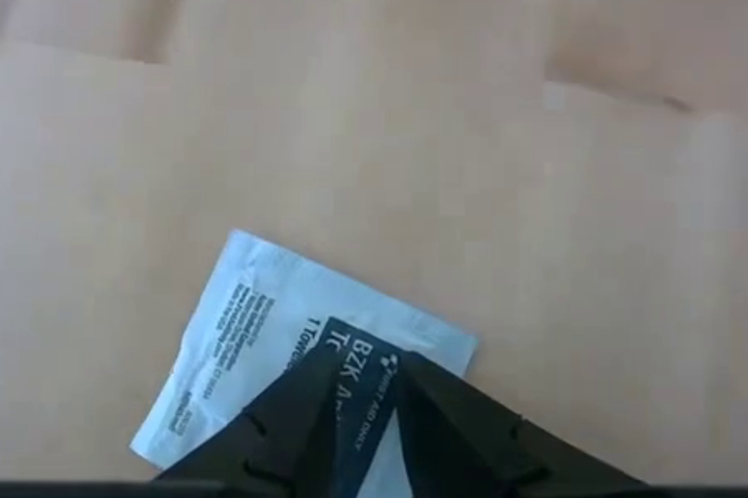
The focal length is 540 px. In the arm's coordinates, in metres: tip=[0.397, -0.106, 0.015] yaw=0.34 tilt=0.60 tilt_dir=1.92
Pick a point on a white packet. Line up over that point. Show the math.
White packet: at (278, 301)
Going straight down, the gripper lands at: (359, 373)
Offset right in the image: about -0.017 m
Offset up in the image: about 0.015 m
Image right, in the arm's axes = (cos(yaw), sin(yaw)) = (cos(0.34), sin(0.34)) = (0.943, 0.333)
Image up, in the arm's axes = (-sin(yaw), cos(yaw)) = (-0.333, 0.943)
Move = offset right * image right + offset up * image up = -0.017 * (0.943, 0.333) + 0.015 * (-0.333, 0.943) = (-0.021, 0.008) m
New position = tip + move = (0.397, -0.106) + (-0.021, 0.008) = (0.376, -0.098) m
Length of the move = sqrt((-0.021)^2 + 0.008^2) = 0.022 m
Already lined up (within 0.02 m)? 0.022 >= 0.02, so no
